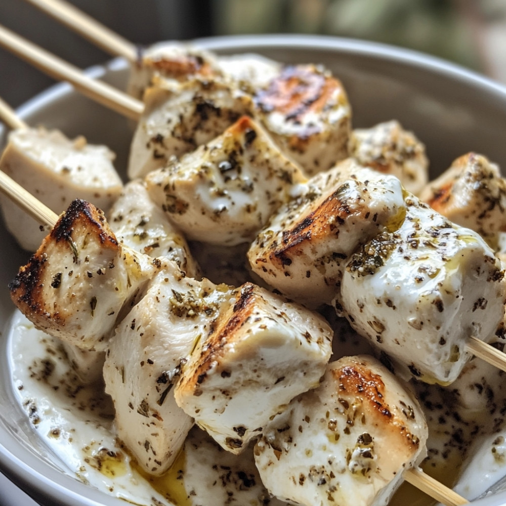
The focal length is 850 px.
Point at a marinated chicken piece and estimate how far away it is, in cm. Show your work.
Location: (158, 364)
Endpoints: (137, 461), (181, 271)
Apparent size = √((181 − 137)² + (461 − 271)²) = 195 px
Actual size ≈ 5.6 cm
Distance = focal length × actual size / apparent size = 850 × 5.6 / 195 = 24.4 cm
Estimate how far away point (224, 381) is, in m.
0.223
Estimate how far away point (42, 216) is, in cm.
26.0
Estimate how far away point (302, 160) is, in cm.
30.6
